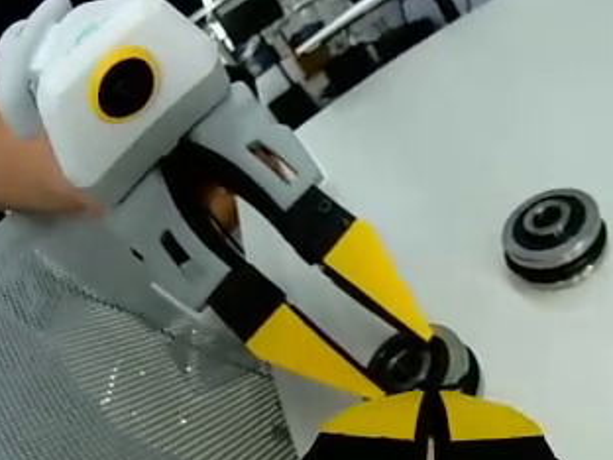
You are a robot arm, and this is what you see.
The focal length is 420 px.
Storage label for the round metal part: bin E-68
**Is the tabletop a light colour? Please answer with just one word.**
Yes

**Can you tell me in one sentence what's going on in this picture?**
A white and grey gripper with yellow-tipped fingers is at a round metal and black part on a white table, with a similar part lying nearby.

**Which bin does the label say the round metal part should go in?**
Bin E-68

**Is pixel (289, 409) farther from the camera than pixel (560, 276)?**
yep

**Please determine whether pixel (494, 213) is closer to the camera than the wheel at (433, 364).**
nope

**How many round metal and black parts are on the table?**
There are two of them.

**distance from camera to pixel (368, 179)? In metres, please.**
0.33 m

